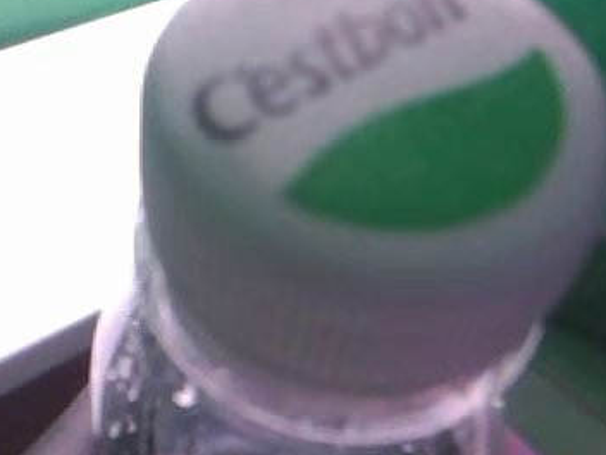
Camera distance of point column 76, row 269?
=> Roughly 0.370m from the viewpoint.
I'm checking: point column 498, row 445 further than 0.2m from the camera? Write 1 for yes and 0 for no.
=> 0
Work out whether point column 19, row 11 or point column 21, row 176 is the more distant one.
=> Point column 19, row 11 is the farther one.
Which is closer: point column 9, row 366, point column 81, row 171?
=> The nearer one is point column 9, row 366.
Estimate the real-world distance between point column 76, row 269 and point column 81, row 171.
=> Somewhere around 0.087m.
